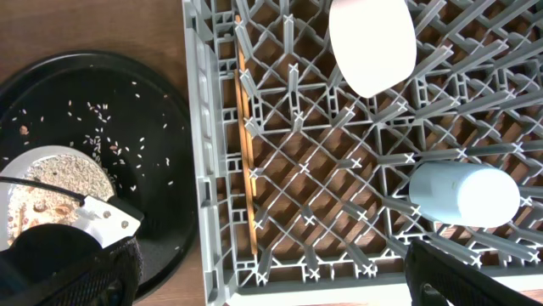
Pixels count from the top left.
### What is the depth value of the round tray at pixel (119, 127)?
About 39.4 centimeters

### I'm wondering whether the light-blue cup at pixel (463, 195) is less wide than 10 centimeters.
Yes

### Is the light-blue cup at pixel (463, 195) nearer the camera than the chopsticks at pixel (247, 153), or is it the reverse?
The light-blue cup

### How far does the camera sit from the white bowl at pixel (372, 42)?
About 27.2 centimeters

